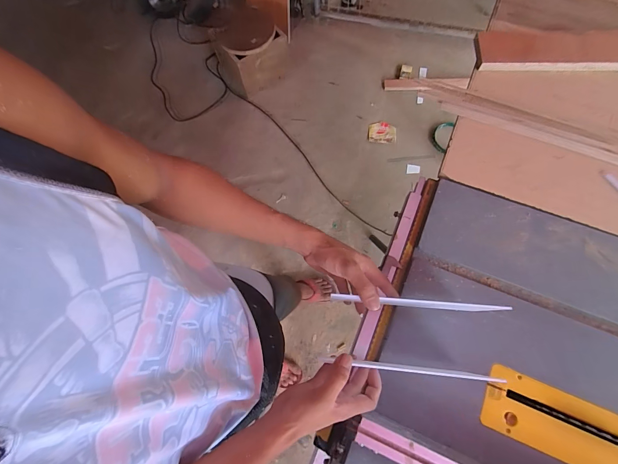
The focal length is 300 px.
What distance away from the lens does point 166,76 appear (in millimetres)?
1745

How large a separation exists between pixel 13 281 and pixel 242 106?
1594 mm

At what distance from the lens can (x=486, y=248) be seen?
0.548 metres

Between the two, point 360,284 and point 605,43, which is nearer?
point 360,284

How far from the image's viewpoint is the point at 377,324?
531mm

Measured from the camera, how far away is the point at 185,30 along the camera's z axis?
5.535 ft

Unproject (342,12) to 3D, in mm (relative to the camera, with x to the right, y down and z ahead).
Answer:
(183, -1183, 1641)

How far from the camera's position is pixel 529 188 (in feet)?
1.877

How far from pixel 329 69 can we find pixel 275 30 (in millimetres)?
358

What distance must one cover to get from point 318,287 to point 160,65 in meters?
1.548

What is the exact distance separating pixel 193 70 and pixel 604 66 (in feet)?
5.733

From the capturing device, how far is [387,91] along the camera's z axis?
1.691m

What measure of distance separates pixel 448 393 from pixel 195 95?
1846 mm

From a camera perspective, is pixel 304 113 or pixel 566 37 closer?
pixel 566 37

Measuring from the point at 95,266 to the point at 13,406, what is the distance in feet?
0.248

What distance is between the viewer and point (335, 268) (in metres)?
0.419

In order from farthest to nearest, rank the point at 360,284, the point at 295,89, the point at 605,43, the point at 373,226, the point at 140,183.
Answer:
the point at 295,89 > the point at 373,226 > the point at 605,43 > the point at 360,284 > the point at 140,183

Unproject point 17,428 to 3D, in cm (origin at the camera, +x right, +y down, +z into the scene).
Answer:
(-14.1, 9.5, 14.7)

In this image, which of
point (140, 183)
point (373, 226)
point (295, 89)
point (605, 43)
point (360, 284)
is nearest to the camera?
point (140, 183)

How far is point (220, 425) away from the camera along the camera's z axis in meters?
0.406

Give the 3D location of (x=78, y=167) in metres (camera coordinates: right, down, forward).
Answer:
(-0.150, -0.042, 0.199)

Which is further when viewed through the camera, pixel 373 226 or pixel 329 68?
pixel 329 68

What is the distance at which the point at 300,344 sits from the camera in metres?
1.353
